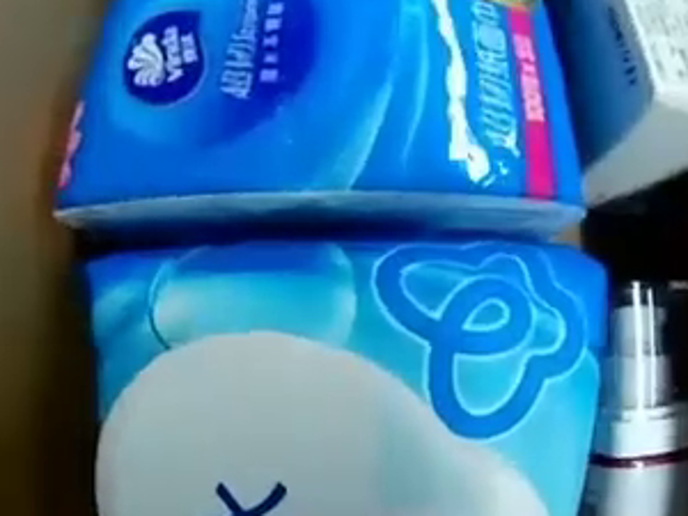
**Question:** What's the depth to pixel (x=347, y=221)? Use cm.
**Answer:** Close to 8.1 cm.

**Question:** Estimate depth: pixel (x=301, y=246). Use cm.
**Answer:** 7.6 cm or so.

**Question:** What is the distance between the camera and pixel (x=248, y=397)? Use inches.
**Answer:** That's 2.5 in.

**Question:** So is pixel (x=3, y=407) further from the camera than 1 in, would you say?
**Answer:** yep

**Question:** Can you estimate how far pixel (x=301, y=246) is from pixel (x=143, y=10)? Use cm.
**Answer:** Around 5.7 cm, point to point.

